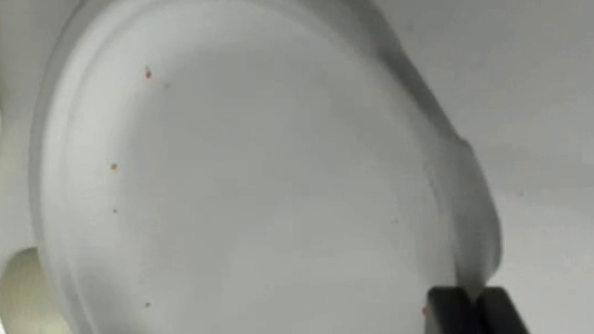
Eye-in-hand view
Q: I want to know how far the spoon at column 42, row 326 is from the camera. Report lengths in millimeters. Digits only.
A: 305
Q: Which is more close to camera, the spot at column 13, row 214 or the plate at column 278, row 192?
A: plate at column 278, row 192
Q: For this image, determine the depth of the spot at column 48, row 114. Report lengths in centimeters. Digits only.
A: 21.1
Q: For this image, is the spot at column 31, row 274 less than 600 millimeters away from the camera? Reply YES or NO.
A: YES.
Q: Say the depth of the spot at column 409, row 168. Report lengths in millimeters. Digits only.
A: 178
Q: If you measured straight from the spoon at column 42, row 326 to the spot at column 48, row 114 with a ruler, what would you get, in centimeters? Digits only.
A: 12.4
